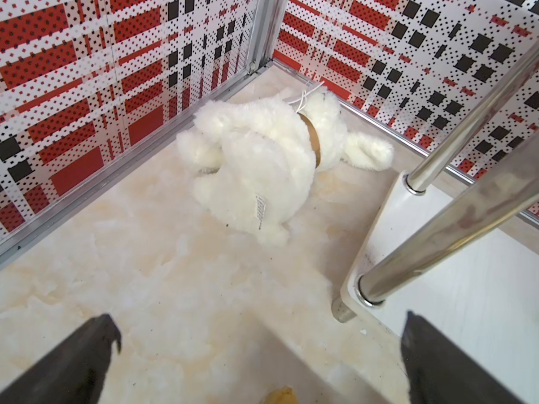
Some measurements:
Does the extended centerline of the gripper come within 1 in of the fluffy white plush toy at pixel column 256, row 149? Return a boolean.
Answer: false
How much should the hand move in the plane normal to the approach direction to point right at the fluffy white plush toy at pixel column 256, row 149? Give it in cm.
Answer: 0.4 cm to the right, then 3.7 cm down
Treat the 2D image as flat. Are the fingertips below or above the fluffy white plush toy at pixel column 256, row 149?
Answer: below
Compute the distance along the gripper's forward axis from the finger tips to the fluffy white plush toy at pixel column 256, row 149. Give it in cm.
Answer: 20.6 cm
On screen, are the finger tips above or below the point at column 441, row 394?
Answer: above
